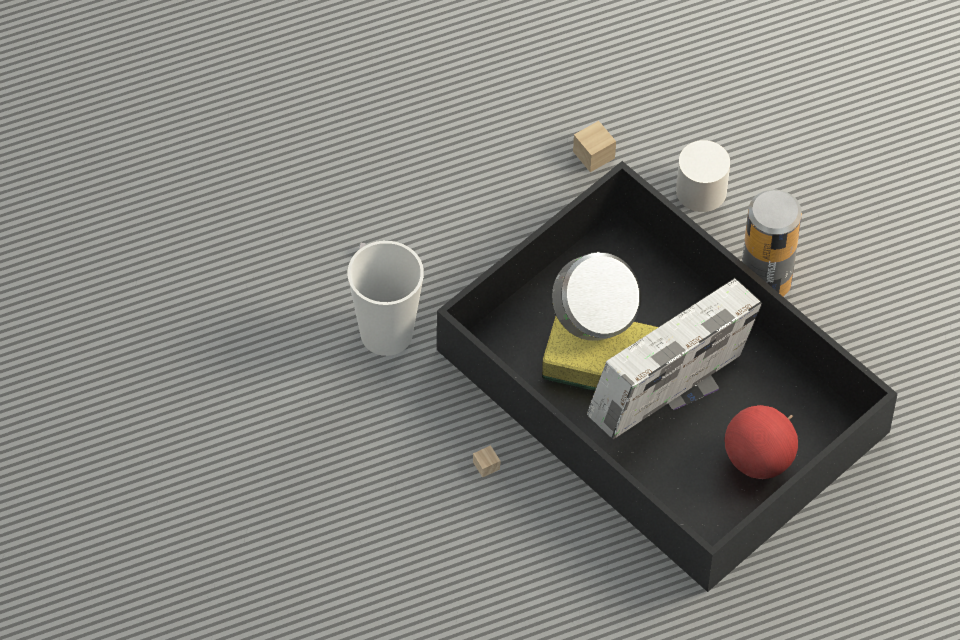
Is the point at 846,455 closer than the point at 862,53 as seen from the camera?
Yes

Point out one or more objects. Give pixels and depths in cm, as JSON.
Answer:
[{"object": "box", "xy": [673, 358], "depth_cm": 378.8}, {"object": "cup", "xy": [386, 295], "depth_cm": 393.1}]

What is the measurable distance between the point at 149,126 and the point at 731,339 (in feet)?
2.18

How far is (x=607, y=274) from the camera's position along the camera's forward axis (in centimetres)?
387.0

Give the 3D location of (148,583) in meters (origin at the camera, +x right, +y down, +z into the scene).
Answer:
(-0.321, 0.255, 3.790)

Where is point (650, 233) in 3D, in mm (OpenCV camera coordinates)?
(175, -89, 4006)

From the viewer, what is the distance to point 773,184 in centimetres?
404.5

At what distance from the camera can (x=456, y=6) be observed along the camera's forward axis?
4.16 m

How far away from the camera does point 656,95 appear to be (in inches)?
161.52

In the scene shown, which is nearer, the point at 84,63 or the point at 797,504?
the point at 797,504

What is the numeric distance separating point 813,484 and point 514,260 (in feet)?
1.24

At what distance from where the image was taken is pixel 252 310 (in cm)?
395.6

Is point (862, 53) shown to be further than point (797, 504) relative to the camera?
Yes

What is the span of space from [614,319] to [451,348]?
0.17 m

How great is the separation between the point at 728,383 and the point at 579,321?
0.17 m

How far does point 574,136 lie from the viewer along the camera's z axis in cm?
403.8

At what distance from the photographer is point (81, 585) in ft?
12.43

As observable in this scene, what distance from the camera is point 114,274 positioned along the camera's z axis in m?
3.98
